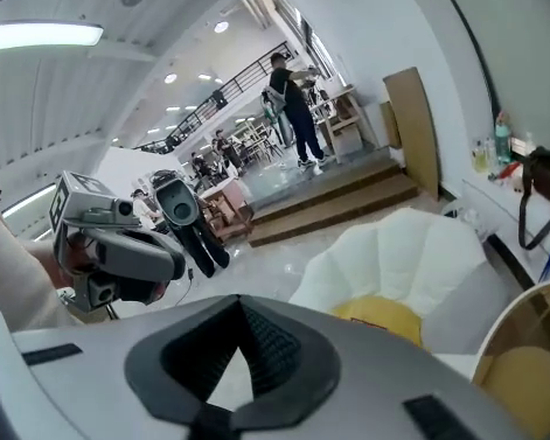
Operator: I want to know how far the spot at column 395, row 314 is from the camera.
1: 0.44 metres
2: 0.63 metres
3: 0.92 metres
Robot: 2
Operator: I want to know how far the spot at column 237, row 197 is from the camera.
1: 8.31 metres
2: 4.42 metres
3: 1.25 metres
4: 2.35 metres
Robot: 4
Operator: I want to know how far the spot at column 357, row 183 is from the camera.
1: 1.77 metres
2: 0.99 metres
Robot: 1
